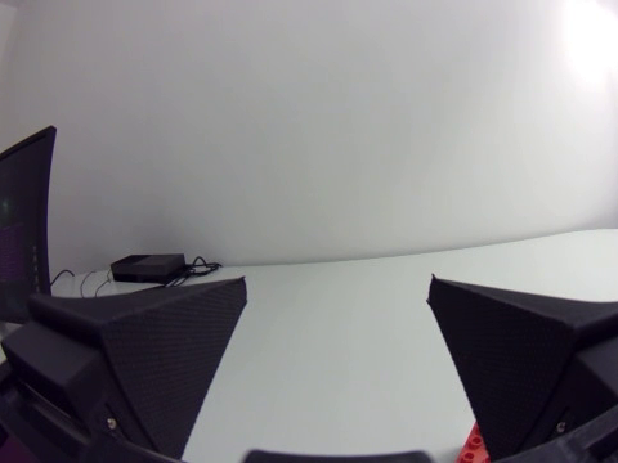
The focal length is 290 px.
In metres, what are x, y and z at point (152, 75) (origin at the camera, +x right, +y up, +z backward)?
(-0.530, 0.496, -0.762)

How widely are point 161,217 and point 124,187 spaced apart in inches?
7.75

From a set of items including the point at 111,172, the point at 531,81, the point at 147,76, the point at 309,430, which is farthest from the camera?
the point at 111,172

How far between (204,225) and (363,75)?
631mm

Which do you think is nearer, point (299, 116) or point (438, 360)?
point (438, 360)

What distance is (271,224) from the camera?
2.690 feet

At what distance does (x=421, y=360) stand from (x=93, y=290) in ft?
2.911

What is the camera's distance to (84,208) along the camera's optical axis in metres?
0.921

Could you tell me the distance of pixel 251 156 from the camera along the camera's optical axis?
2.563 ft

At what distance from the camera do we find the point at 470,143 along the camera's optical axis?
68.6cm

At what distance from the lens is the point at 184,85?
75.7cm

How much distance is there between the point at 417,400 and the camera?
10.67 inches

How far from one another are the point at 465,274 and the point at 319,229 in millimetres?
401

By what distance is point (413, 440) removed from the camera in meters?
0.217

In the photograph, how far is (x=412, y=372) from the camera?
0.322 meters

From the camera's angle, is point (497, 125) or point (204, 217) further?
point (204, 217)

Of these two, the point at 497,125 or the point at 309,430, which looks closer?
the point at 309,430

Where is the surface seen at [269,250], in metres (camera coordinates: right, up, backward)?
(-0.113, -0.054, -0.838)

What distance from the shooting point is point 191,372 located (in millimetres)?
71

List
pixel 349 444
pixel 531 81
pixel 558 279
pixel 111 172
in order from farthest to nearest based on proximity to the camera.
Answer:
pixel 111 172
pixel 531 81
pixel 558 279
pixel 349 444

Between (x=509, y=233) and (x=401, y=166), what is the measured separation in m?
0.399

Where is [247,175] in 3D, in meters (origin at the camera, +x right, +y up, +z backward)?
(-0.173, 0.154, -0.796)

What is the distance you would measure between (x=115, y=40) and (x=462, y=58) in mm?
1209
